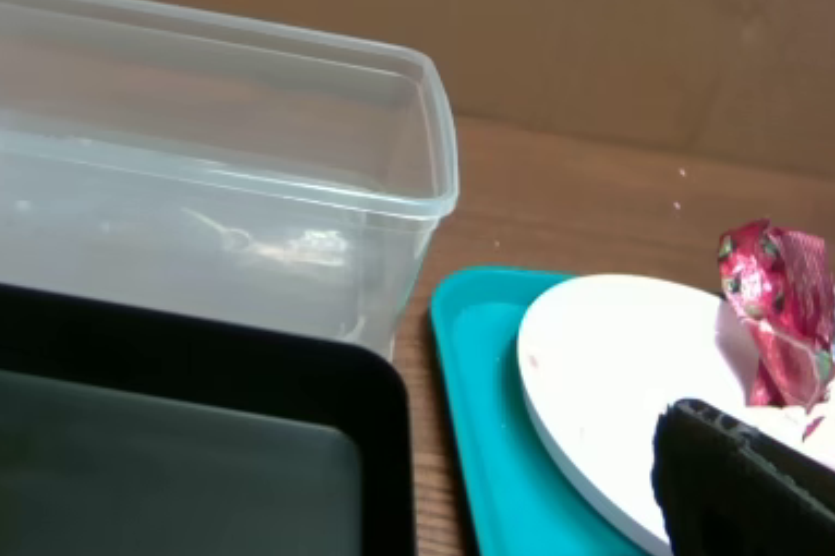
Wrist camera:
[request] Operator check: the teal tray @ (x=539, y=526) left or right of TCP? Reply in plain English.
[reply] Hmm, right.
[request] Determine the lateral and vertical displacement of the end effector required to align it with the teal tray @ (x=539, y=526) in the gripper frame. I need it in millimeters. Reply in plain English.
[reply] It's 87 millimeters right and 173 millimeters down.
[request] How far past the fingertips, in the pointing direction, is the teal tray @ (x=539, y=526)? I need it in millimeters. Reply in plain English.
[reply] 118 millimeters forward.
